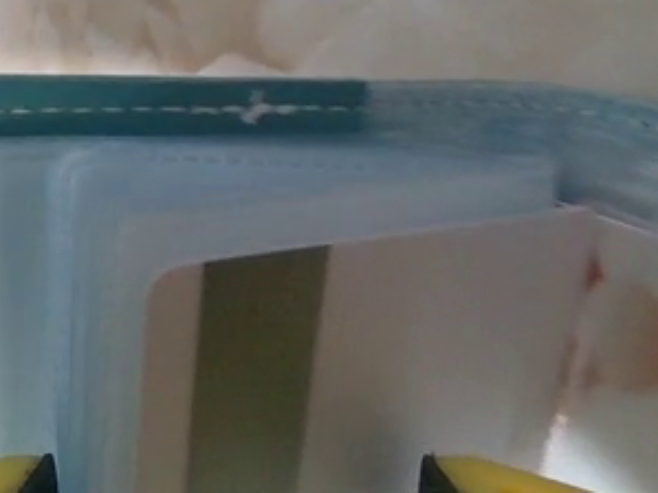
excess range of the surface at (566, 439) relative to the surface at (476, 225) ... 21mm
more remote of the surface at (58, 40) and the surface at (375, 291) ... the surface at (58, 40)
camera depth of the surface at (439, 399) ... 103mm
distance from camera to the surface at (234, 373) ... 87mm
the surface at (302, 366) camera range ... 92mm
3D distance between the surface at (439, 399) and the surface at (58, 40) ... 132mm
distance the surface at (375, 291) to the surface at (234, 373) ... 17mm
